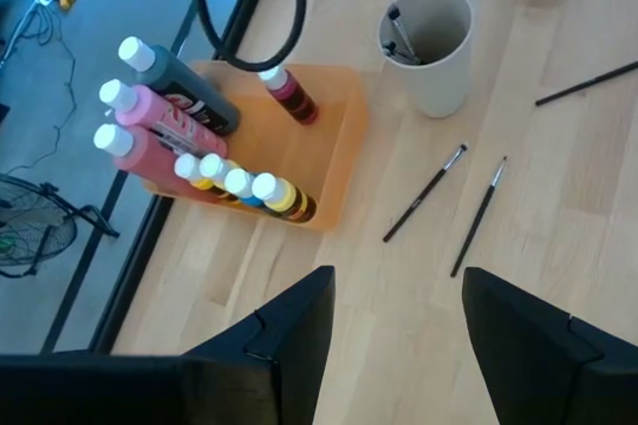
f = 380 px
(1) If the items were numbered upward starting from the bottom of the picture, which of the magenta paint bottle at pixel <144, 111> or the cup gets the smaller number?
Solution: The magenta paint bottle
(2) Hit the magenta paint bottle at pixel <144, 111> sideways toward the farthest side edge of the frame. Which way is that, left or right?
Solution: Right
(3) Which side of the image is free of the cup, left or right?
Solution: Left
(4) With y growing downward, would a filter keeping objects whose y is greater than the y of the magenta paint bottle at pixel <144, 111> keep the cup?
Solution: No
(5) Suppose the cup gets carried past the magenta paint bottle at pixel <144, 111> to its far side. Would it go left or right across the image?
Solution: Left
